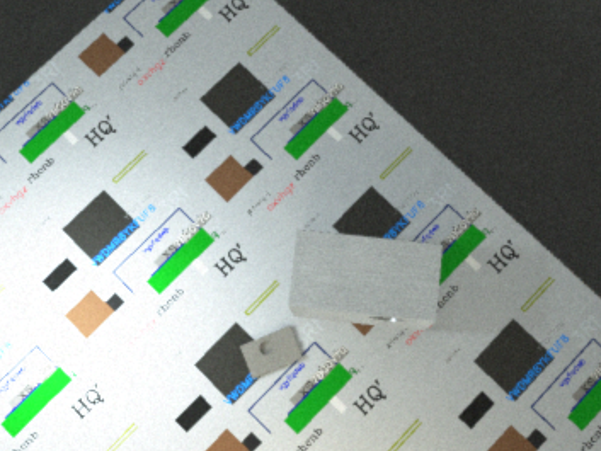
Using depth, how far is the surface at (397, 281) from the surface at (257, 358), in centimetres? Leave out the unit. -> 20.1
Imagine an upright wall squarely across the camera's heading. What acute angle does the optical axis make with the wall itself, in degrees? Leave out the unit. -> 12
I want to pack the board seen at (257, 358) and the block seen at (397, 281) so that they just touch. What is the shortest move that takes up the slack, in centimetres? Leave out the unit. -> 1.1
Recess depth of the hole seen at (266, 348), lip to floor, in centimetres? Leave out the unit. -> 0.7
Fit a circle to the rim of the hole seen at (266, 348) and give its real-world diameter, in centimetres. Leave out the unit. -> 1.6
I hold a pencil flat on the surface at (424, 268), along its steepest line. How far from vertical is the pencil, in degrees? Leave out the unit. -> 90
